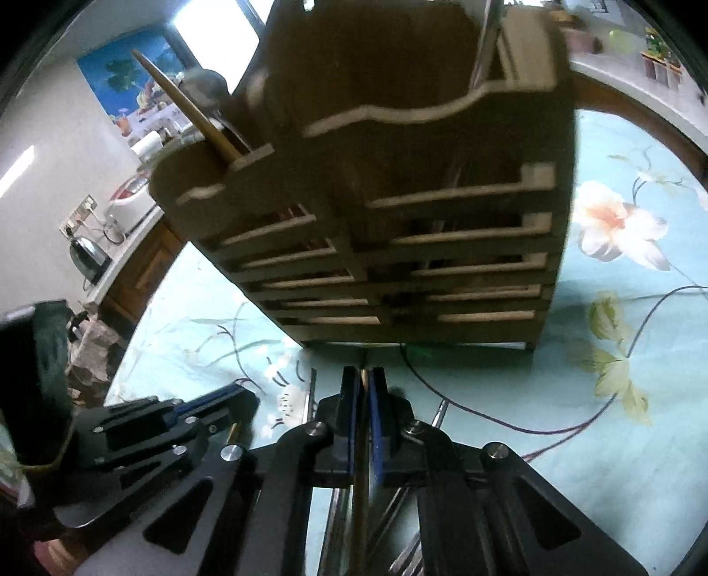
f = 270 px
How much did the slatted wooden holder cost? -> I can't tell from the photo.
Checking: how far is pixel (459, 404) from my camera right now in inches? -> 4.6
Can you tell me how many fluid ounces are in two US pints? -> There are 32 US fluid ounces in two US pints.
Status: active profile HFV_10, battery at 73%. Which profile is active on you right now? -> The active profile is HFV_10.
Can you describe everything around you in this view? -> A brown slatted wooden holder with utensils in it stands on a light blue tablecloth printed with flowers and vines. My black gripper is in front of it, with some thin sticks on the cloth near the jaws, and another black mechanical part is at the left. Behind are a counter with a few household items, a colourful picture on the wall and a bright window.
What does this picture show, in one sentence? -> It shows a black gripper reaching over a floral light blue tablecloth towards a slatted wooden holder with utensils in it.
